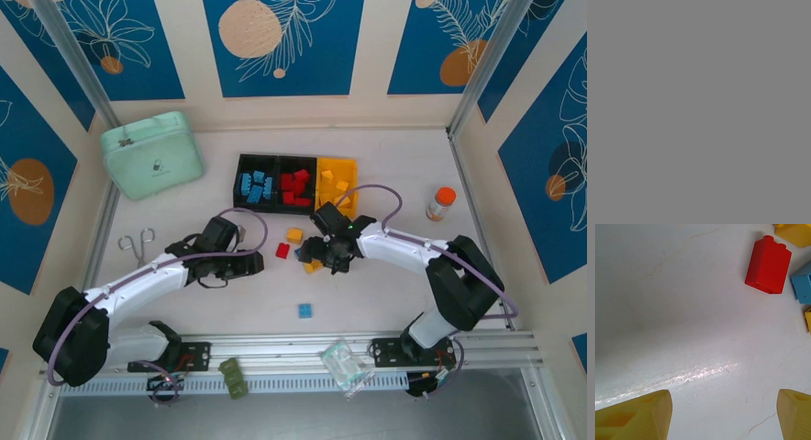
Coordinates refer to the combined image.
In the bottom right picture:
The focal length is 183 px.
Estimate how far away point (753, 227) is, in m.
0.156
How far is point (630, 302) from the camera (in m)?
0.120
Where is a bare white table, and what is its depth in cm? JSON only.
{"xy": [665, 313], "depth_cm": 13.1}
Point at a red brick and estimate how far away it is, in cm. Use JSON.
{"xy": [768, 265], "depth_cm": 15.0}
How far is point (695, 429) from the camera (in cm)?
15.9
